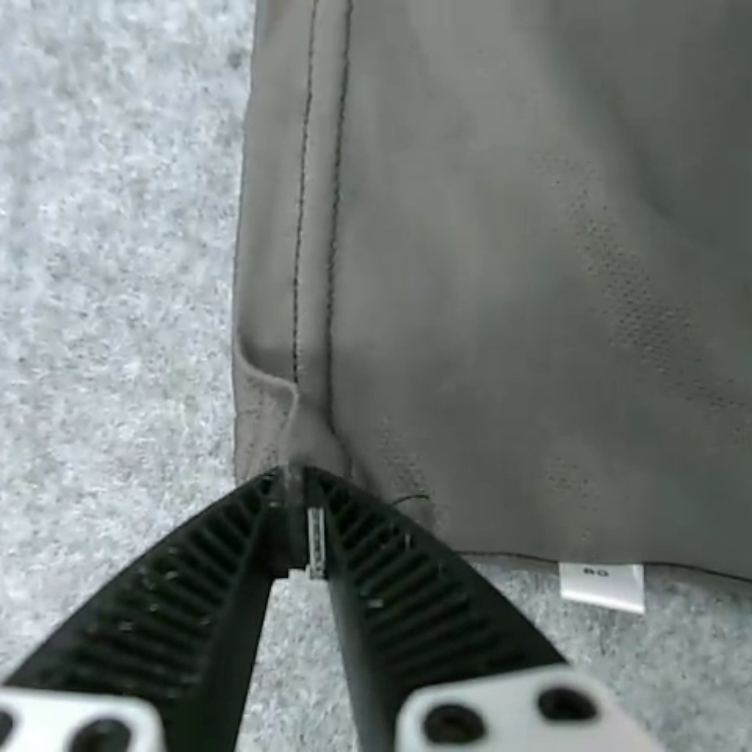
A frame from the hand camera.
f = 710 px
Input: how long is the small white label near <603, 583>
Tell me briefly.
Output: From one end to the other, the small white label near <603, 583> is roughly 1.7 cm.
